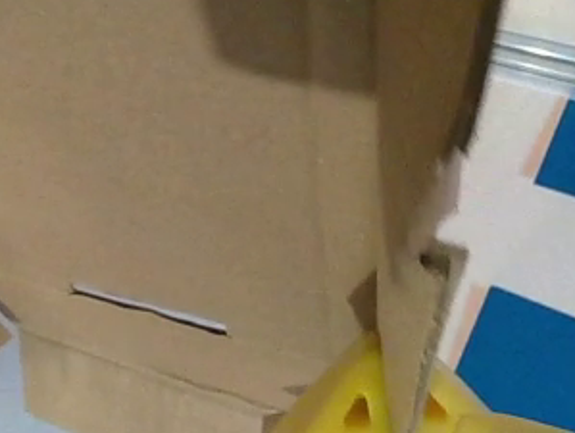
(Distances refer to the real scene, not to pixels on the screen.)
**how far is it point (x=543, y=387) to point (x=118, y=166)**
630 mm

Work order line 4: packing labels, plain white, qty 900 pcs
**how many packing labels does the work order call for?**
900 pcs

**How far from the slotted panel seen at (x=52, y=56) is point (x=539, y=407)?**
663 mm

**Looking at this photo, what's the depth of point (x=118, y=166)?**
191 mm

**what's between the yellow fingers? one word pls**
flap

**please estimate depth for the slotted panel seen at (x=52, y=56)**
164 mm

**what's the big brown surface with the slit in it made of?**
corrugated cardboard

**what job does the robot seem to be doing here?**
It seems to be folding or opening a cardboard box by its flap.

